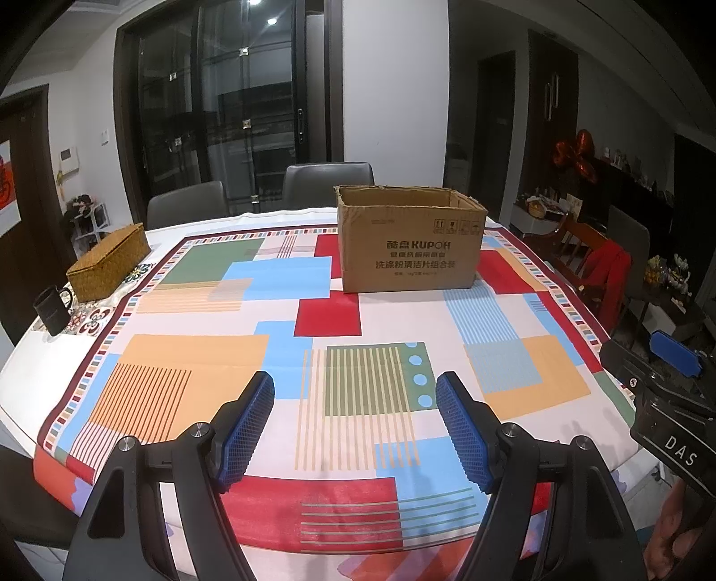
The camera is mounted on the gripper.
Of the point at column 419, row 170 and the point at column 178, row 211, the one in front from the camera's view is the point at column 178, row 211.
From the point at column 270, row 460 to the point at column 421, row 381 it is 20 centimeters.
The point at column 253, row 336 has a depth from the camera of 38 centimeters.
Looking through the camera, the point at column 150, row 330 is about 39 centimeters away.
